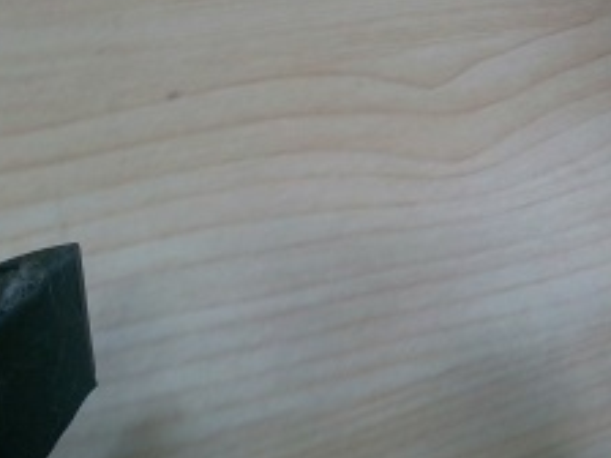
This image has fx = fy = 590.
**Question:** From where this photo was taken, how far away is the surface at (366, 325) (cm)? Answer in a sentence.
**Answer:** In camera coordinates, the surface at (366, 325) has a depth of 11.6 cm.

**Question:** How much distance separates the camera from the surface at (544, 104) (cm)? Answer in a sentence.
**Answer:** The surface at (544, 104) sits 15.1 cm from the camera.

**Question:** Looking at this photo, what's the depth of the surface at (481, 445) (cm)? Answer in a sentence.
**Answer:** The picture puts the surface at (481, 445) at a depth of 10.4 cm.

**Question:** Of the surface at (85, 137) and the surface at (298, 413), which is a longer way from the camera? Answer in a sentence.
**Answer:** Between the surface at (85, 137) and the surface at (298, 413), the more distant from the lens is the surface at (85, 137).

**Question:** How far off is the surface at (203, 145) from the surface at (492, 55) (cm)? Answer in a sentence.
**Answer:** The Euclidean distance from the surface at (492, 55) to the surface at (203, 145) measures 8.2 cm.

